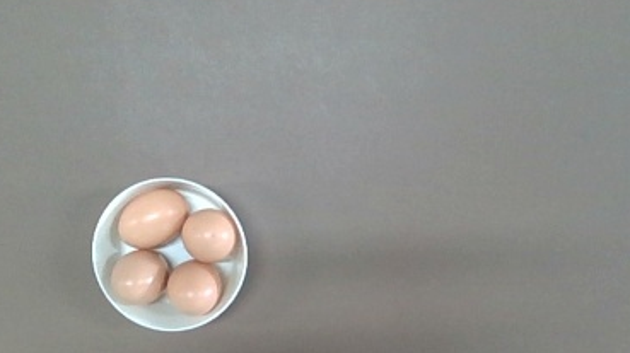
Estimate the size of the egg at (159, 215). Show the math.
Actual span: about 5.7 cm
Endpoints: (120, 235), (185, 203)
Apparent span = sqrt((185 - 120)^2 + (235 - 203)^2) = 72 px
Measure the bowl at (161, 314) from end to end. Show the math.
Actual span: about 12.0 cm
Endpoints: (169, 178), (169, 331)
Apparent span = 331 - 178 = 153 px
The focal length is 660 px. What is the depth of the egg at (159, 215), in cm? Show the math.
Distance = focal length * actual span / apparent span = 660 * 5.7 / 72 = 52.2 cm
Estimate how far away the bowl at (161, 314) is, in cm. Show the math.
Distance = focal length * actual span / apparent span = 660 * 12.0 / 153 = 51.8 cm
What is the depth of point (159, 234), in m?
0.513
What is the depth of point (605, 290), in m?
0.550
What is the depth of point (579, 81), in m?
0.523
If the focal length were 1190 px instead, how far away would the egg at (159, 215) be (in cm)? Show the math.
Distance = focal length * actual span / apparent span = 1190 * 5.7 / 72 = 94.2 cm
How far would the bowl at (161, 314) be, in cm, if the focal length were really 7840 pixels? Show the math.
Distance = focal length * actual span / apparent span = 7840 * 12.0 / 153 = 614.9 cm
